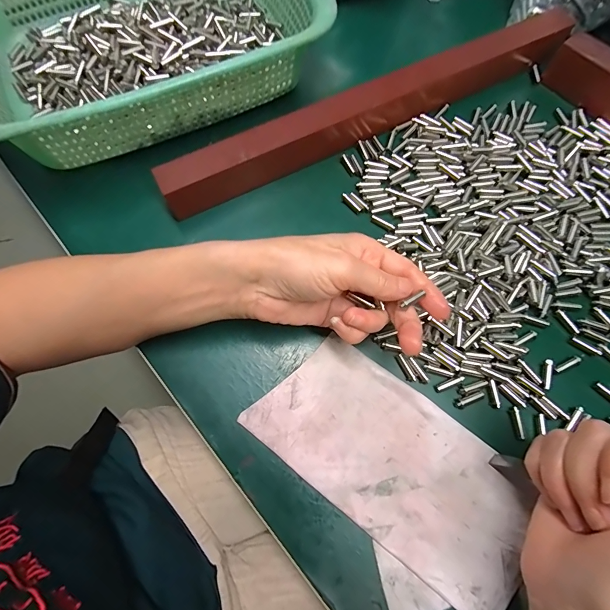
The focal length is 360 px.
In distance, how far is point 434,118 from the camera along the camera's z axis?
32.9 cm

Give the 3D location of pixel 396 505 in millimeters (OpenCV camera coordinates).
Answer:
(58, 127, 232)

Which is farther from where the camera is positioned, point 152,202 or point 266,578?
point 266,578

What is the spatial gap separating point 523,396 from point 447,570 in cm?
12.0

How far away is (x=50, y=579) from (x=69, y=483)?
13.7 cm

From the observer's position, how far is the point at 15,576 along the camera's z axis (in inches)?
7.19

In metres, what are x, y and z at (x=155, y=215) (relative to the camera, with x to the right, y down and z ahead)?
(-0.124, -0.074, 0.293)

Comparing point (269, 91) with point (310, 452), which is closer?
point (310, 452)

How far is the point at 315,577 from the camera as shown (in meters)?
0.219

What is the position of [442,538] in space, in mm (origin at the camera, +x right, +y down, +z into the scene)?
(85, 144, 226)

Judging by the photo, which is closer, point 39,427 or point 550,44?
point 550,44

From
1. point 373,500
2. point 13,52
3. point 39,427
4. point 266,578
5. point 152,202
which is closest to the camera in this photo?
point 373,500

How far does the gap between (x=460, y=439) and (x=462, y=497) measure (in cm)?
3.5

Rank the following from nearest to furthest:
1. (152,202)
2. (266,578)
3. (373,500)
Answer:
(373,500) < (152,202) < (266,578)

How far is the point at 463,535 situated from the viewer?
0.226 metres

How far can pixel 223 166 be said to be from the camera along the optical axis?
0.267 meters

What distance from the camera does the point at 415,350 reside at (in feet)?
0.682

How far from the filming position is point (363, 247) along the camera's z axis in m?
0.228

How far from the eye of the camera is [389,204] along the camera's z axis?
11.78 inches

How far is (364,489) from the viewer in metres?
0.233

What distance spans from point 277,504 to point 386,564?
7.5 centimetres

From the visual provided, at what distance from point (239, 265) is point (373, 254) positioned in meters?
0.086

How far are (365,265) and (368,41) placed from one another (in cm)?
36.9
